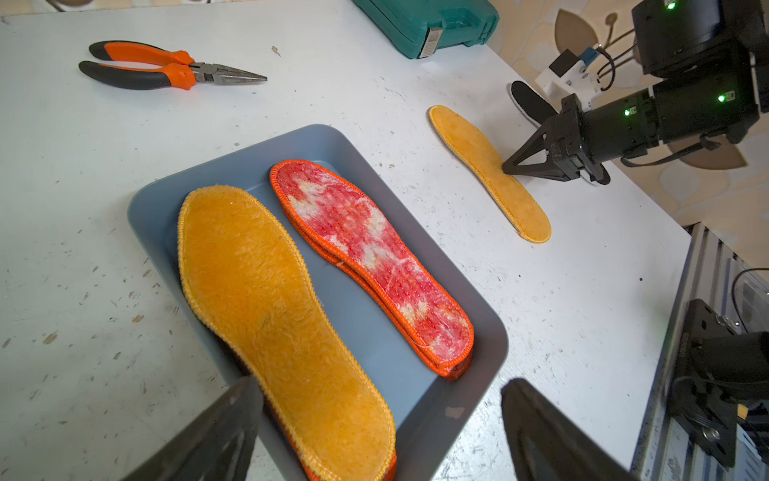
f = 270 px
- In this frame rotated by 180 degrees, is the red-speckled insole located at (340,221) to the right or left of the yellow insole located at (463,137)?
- Right
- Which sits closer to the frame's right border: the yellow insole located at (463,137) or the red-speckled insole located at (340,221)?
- The yellow insole
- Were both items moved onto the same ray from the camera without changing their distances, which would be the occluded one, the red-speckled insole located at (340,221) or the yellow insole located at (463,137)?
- The yellow insole
